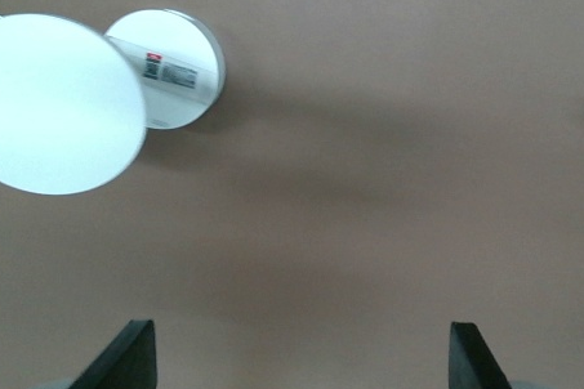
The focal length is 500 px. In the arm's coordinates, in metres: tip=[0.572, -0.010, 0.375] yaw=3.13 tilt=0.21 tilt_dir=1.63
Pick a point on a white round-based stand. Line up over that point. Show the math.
White round-based stand: at (174, 54)
Spot straight below the gripper: (319, 95)
Gap right in the picture: about -0.139 m
Gap up in the picture: about 0.051 m
Picture right, in the arm's axes = (cos(yaw), sin(yaw)) = (cos(3.13), sin(3.13)) = (-1.000, 0.012)
Picture up, in the arm's axes = (-sin(yaw), cos(yaw)) = (-0.012, -1.000)
Move = gap right * picture right + gap up * picture up = -0.139 * (-1.000, 0.012) + 0.051 * (-0.012, -1.000) = (0.138, -0.053) m
Goal = tip + move = (0.572, -0.010) + (0.138, -0.053) = (0.710, -0.063) m
Length of the move = sqrt(0.138^2 + (-0.053)^2) = 0.148 m
Lined up before moving (within 0.02 m)? 0.148 >= 0.02, so no
